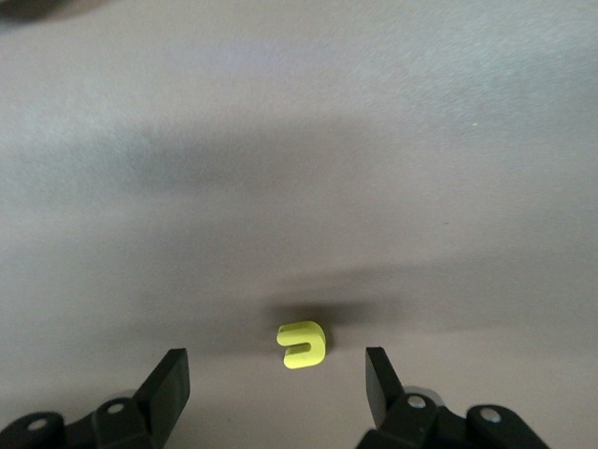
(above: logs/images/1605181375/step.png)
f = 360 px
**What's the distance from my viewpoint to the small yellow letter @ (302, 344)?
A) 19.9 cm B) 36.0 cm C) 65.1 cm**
A

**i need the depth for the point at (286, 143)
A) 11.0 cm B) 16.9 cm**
B

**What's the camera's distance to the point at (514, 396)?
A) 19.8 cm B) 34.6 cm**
A

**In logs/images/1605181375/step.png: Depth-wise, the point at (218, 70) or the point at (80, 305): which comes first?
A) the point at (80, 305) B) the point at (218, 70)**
B

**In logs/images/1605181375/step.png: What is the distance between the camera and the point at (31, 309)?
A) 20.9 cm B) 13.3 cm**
A

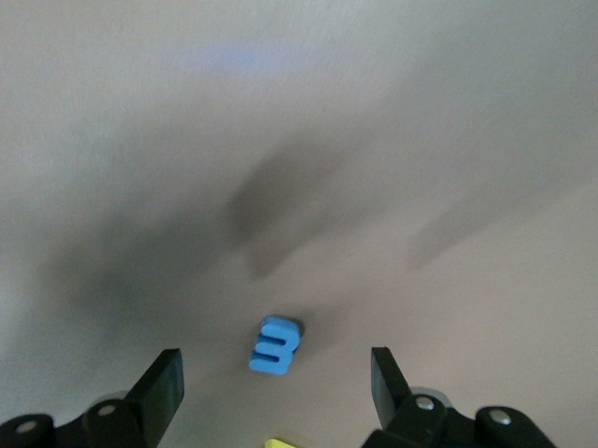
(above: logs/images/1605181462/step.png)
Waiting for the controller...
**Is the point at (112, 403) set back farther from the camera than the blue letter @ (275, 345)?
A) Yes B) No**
B

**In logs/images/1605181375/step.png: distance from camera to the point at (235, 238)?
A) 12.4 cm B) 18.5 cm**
B

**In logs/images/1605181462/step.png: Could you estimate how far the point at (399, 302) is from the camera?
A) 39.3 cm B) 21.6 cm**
B

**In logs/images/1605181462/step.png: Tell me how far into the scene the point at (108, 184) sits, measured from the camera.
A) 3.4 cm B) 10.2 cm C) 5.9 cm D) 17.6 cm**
D

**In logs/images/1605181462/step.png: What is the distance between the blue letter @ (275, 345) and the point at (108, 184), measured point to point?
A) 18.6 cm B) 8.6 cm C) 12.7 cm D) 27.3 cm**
C

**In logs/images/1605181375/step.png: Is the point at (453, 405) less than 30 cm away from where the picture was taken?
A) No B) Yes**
B

